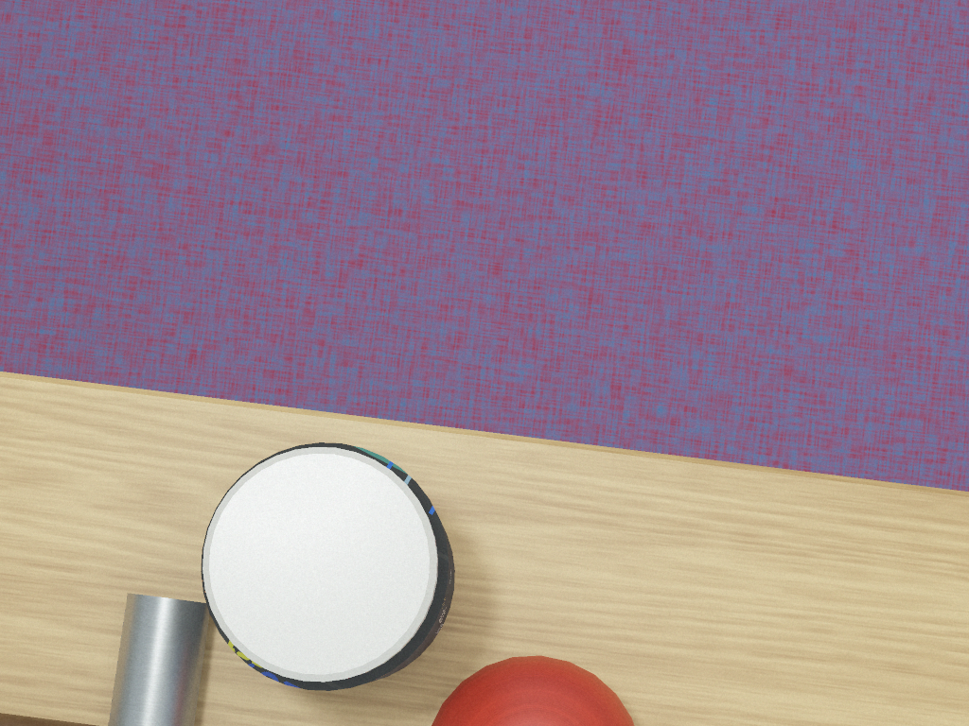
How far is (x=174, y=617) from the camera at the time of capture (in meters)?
0.724

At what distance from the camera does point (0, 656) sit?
2.456 ft

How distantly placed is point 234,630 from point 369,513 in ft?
0.158

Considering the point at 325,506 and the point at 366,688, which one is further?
the point at 366,688

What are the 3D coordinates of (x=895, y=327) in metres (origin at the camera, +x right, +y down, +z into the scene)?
(0.244, -0.021, 1.373)

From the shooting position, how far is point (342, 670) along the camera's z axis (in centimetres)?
62.7

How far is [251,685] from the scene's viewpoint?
747mm

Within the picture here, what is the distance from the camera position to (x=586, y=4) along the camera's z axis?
1398 mm

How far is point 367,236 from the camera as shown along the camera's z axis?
1382mm

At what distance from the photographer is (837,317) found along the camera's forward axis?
137.4cm

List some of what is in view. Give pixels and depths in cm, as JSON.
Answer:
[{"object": "jar", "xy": [326, 567], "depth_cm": 63.1}]

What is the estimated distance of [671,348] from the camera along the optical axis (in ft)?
4.503

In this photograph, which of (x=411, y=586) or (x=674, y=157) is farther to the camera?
(x=674, y=157)

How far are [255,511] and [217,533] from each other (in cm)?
1.2

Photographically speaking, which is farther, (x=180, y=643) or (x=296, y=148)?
(x=296, y=148)

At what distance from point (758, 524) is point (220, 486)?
17.5 cm

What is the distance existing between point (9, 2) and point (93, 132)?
9.6 centimetres

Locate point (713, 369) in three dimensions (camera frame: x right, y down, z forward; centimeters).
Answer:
(13.5, 0.4, 137.1)
